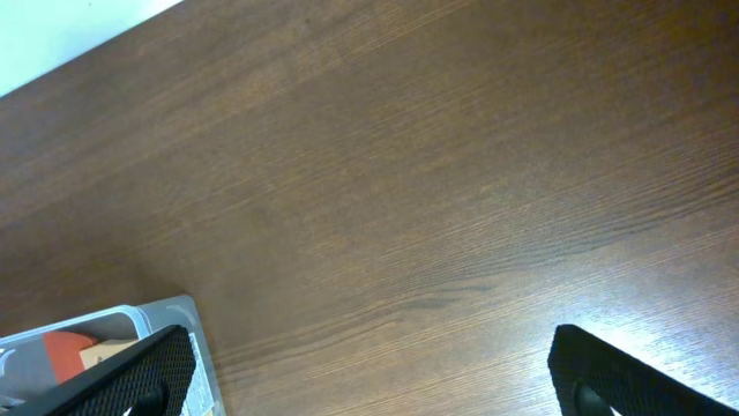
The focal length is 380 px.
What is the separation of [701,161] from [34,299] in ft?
2.476

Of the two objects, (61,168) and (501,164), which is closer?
(501,164)

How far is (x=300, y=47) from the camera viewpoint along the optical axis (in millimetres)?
409

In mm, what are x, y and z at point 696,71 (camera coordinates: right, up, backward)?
(316, 129, -355)

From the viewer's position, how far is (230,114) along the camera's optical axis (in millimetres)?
421

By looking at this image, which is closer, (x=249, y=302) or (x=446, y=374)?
(x=446, y=374)

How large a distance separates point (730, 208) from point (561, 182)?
152mm

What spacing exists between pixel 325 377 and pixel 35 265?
0.385m

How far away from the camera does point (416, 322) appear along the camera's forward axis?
392mm

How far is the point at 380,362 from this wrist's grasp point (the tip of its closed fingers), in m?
0.329

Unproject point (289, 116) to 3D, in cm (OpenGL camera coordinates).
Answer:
(-8.4, 9.9, -41.1)

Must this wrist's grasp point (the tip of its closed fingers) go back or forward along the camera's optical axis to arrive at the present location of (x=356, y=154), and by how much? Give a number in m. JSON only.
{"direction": "forward", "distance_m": 0.306}

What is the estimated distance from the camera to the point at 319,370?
1.333 feet

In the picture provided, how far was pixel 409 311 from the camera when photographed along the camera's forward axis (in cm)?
39.3

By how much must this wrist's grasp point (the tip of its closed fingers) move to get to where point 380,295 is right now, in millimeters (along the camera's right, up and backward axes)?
(15, -59, -302)

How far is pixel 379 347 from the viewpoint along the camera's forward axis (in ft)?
1.303

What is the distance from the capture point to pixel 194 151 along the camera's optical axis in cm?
42.7

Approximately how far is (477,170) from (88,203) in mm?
455

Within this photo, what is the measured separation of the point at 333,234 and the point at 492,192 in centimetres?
17.1

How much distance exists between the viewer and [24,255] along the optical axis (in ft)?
1.510

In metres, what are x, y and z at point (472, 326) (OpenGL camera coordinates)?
(0.110, -0.123, -0.384)

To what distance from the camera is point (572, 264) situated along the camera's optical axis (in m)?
0.370

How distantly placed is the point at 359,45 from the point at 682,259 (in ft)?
1.264

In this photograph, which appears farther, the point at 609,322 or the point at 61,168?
the point at 61,168

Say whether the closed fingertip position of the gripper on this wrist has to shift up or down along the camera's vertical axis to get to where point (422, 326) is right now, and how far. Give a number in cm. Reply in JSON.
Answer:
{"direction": "down", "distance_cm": 9.0}
